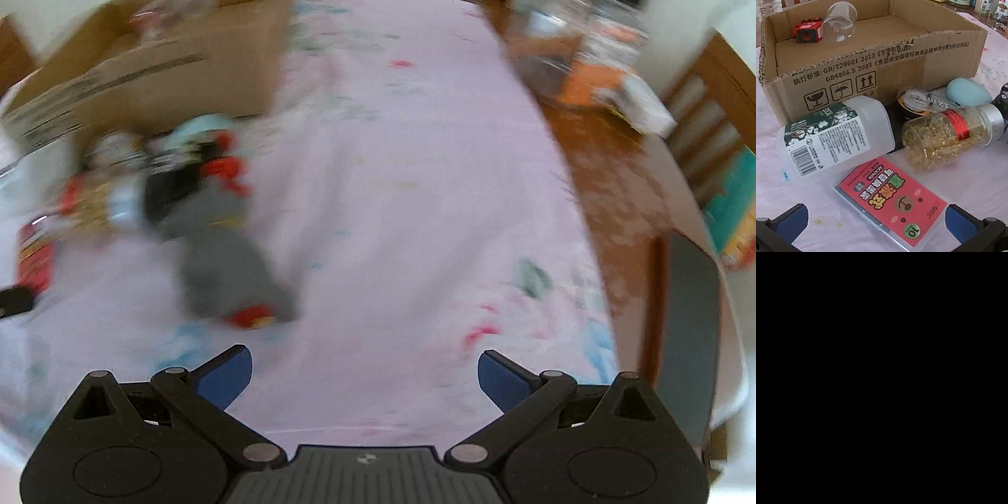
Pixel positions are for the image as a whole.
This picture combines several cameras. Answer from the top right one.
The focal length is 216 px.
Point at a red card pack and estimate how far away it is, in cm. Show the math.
Pixel: (891, 207)
Edge pixels: (873, 225), (911, 176)
Size in pixels = √((911 - 873)² + (225 - 176)²) = 62 px
Physical size ≈ 5.0 cm
Distance from the camera = focal length · physical size / size in pixels = 216 · 5.0 / 62 = 17.4 cm
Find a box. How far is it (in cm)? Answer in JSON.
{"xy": [868, 77], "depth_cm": 18.5}
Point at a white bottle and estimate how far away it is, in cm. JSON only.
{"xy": [836, 135], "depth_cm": 14.2}
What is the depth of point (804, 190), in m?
0.176
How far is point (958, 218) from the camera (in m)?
0.113
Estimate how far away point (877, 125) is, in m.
0.150
